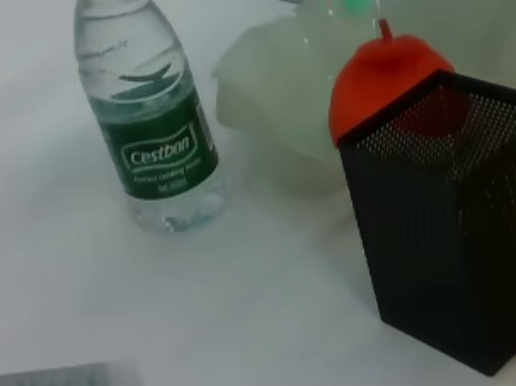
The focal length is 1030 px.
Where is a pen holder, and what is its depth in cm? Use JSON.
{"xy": [458, 223], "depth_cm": 42.5}
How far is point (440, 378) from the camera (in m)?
0.476
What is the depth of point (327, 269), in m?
0.561
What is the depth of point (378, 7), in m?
0.734
